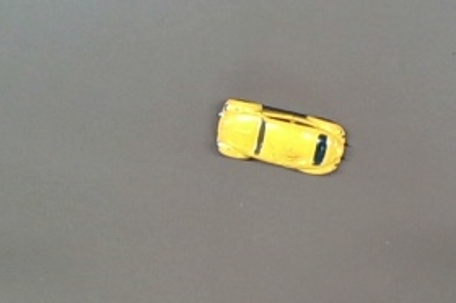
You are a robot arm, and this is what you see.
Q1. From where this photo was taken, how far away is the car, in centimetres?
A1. 50.6 cm

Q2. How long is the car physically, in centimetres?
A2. 10.7 cm

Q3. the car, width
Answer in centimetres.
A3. 4.4 cm

